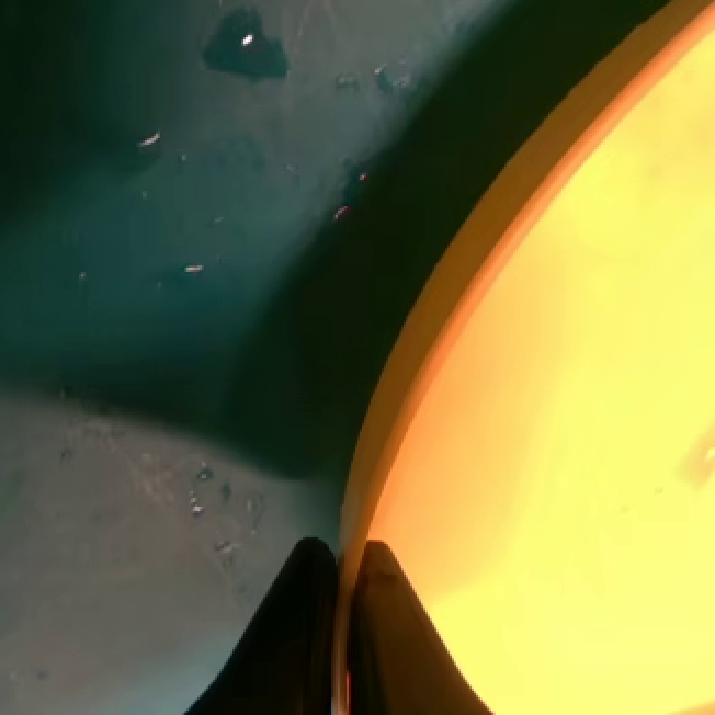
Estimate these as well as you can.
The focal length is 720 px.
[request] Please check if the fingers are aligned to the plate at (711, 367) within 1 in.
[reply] no
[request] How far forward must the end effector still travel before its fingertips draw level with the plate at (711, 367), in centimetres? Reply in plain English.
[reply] The approach depth from the fingertips to the plate at (711, 367) is about 2.9 cm.
